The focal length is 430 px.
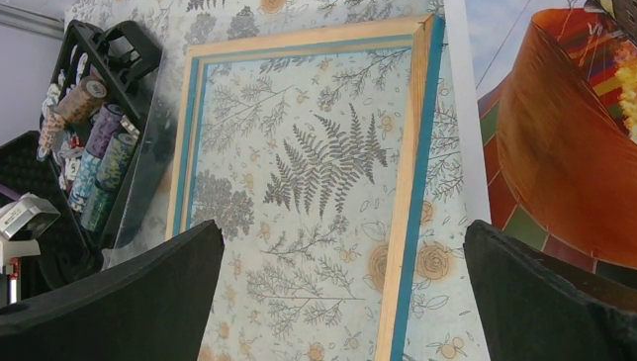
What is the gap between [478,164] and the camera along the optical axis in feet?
1.004

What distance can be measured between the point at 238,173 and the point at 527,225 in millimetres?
313

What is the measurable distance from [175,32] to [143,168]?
0.192 m

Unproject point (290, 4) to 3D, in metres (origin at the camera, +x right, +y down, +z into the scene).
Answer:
(-0.029, -0.184, 0.446)

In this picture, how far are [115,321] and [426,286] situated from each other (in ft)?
0.926

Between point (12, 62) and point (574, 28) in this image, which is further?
point (12, 62)

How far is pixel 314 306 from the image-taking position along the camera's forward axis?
0.406 meters

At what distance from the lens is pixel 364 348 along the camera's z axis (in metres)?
0.366

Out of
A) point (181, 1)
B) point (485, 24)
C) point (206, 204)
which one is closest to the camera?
point (485, 24)

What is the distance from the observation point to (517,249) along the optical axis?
107 millimetres

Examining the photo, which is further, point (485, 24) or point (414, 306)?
point (414, 306)

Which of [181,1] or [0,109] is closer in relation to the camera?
[181,1]

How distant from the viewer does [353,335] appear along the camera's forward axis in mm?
374

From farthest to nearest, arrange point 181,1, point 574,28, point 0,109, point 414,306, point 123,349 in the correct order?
1. point 0,109
2. point 181,1
3. point 414,306
4. point 574,28
5. point 123,349

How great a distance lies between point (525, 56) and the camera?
28.3cm

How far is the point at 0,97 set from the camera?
83.0 centimetres

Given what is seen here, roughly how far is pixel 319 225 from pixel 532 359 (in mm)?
316

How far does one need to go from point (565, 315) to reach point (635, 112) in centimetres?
22.5

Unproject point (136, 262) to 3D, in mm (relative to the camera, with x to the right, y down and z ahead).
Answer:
(-44, 20, 105)

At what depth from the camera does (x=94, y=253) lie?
61.3 cm

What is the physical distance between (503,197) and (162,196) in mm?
455

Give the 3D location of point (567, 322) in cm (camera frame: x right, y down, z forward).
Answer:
(4.7, 2.7, 7.8)

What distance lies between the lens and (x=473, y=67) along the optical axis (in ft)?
1.011
